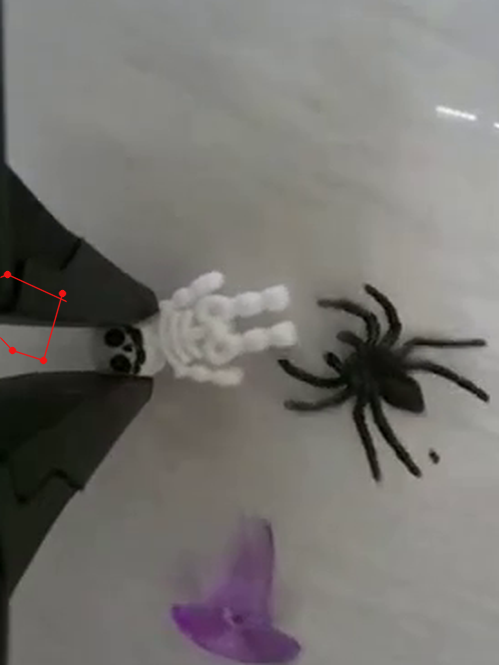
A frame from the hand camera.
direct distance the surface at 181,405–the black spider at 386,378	3.6 centimetres
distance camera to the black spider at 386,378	10.1 centimetres
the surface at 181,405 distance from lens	10.6 centimetres
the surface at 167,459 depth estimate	10.8 centimetres
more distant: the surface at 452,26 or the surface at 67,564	The surface at 67,564
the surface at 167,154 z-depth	9.8 centimetres
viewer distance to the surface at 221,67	9.6 centimetres
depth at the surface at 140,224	10.0 centimetres
